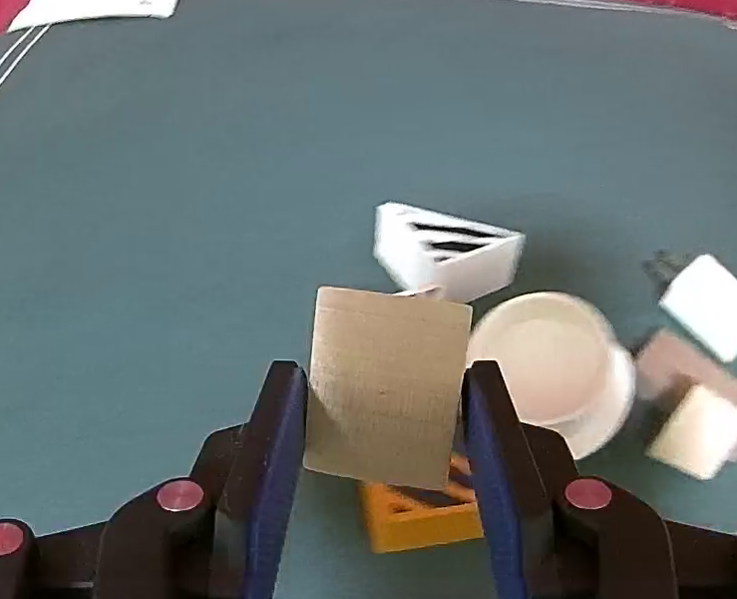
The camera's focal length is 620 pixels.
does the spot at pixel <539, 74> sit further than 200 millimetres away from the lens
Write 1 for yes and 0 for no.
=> 1
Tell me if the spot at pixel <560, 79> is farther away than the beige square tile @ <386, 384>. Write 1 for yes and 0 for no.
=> 1
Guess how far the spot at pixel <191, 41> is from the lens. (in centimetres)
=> 40.4 centimetres
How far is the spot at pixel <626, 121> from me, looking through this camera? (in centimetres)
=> 36.1 centimetres
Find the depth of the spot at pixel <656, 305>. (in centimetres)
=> 26.0 centimetres
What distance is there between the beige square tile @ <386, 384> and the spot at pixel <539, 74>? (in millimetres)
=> 345 millimetres
